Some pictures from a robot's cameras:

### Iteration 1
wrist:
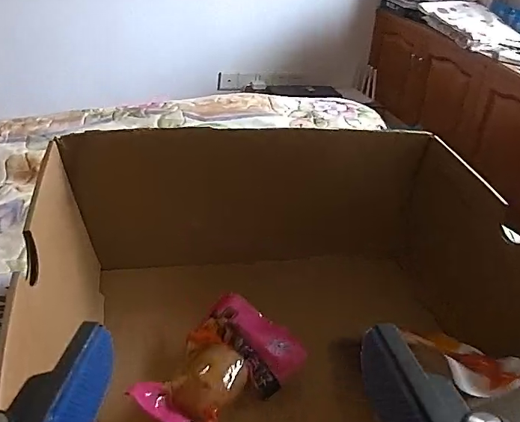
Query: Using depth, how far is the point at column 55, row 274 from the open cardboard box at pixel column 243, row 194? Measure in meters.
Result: It comes to 0.162 meters.
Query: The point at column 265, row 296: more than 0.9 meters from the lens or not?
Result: No
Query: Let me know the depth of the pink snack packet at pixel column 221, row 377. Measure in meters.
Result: Around 0.263 meters.

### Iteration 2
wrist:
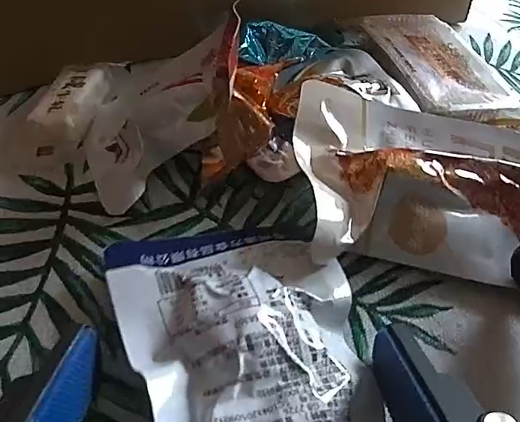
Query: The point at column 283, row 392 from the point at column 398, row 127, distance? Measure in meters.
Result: The distance is about 0.105 meters.
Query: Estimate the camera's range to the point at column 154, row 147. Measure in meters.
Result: 0.151 meters, roughly.
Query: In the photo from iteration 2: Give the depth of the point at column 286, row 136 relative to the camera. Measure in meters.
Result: I'd say 0.157 meters.
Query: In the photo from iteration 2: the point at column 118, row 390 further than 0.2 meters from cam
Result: No
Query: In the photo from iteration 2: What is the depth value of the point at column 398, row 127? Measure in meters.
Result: Somewhere near 0.160 meters.
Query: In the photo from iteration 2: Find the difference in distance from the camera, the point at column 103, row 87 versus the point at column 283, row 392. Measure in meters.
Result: Around 0.088 meters, I think.
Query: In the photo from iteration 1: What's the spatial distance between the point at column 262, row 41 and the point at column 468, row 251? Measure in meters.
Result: About 1.862 meters, straight-line.
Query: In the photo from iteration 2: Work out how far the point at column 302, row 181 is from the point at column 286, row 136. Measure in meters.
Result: Roughly 0.018 meters in a straight line.
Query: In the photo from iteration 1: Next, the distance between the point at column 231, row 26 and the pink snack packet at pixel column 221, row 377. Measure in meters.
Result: Just about 1.886 meters.
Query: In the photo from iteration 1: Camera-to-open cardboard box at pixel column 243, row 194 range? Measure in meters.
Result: I'd estimate 0.355 meters.
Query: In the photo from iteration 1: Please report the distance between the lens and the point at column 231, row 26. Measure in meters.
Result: The depth is 1.910 meters.
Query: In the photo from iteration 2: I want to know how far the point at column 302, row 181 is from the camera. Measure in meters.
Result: Around 0.165 meters.
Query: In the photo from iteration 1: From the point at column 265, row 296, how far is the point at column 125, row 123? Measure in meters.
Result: Close to 0.881 meters.
